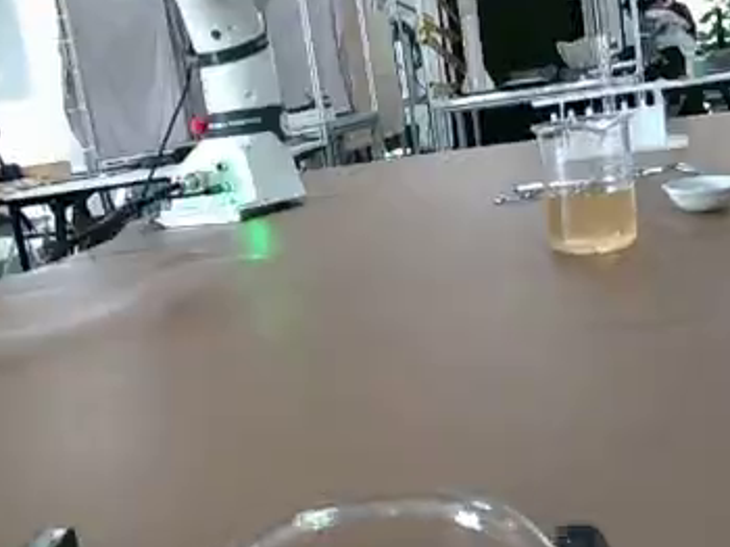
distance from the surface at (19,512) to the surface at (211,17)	0.901m
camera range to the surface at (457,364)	0.424m
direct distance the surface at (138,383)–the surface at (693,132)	1.172m
